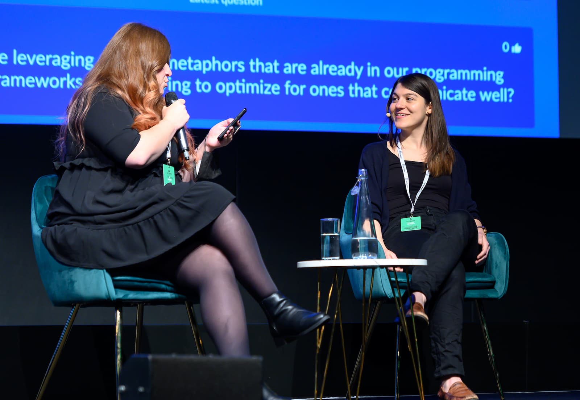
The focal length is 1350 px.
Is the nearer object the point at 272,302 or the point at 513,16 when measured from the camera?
the point at 272,302

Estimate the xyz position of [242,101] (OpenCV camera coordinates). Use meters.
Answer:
(-0.24, -0.49, 6.76)

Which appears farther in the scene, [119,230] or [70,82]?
[70,82]

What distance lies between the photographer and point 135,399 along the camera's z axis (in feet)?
7.64

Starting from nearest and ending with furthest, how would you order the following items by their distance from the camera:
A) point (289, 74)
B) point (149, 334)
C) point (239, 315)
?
1. point (239, 315)
2. point (149, 334)
3. point (289, 74)

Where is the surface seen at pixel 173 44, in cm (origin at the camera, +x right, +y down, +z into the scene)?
(-58, -77, 665)

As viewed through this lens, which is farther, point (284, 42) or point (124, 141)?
point (284, 42)

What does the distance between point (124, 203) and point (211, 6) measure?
3093mm

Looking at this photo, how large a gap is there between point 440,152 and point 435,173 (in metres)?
0.18

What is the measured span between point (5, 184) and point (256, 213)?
1.36m

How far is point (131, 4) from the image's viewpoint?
6609 mm

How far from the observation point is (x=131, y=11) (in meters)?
6.61

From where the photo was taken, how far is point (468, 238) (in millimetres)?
4937

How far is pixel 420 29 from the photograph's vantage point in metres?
7.13

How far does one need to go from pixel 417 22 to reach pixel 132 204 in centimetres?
366

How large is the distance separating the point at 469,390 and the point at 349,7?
3188 millimetres

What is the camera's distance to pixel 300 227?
741cm

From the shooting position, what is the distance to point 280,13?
271 inches

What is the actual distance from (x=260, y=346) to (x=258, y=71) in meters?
1.62

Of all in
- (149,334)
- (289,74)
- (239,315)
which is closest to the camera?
(239,315)

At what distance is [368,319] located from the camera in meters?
4.88

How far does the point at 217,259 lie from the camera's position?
366 cm

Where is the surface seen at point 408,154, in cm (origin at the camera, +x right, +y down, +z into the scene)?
(52, -20, 587)
